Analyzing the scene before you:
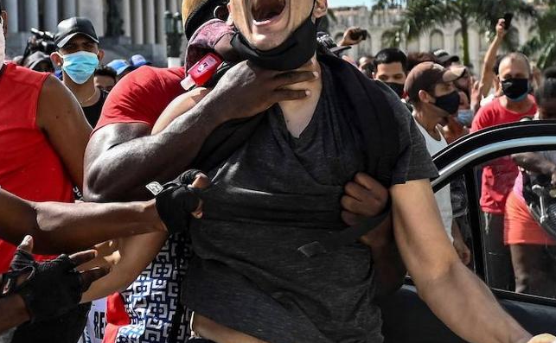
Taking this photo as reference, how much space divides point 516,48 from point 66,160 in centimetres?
3671

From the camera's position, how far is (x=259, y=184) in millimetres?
2889

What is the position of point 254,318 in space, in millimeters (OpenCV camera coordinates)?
(-53, 336, 2833)

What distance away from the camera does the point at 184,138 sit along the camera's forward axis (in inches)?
113

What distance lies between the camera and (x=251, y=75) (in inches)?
112

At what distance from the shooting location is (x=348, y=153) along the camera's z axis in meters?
2.92

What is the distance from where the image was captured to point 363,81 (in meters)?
3.05

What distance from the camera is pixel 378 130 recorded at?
9.56ft

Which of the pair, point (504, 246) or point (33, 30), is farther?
point (33, 30)

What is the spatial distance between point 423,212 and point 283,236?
35cm

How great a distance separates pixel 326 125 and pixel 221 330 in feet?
1.78

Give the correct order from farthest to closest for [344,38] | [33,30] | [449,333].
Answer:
[33,30]
[344,38]
[449,333]

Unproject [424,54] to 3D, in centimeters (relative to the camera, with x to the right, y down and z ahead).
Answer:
(139, -111, 1190)

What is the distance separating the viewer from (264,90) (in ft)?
9.30

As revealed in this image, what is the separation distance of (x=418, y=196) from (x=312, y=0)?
1.74ft

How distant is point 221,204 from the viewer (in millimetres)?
2887

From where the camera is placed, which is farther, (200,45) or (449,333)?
(449,333)

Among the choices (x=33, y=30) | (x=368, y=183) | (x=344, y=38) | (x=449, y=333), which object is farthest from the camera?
(x=33, y=30)

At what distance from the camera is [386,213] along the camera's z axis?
9.63ft

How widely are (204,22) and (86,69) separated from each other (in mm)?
4839

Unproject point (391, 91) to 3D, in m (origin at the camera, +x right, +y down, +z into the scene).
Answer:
(0.28, -0.20, 3.11)

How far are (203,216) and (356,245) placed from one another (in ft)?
1.21

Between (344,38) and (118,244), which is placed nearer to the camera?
(118,244)
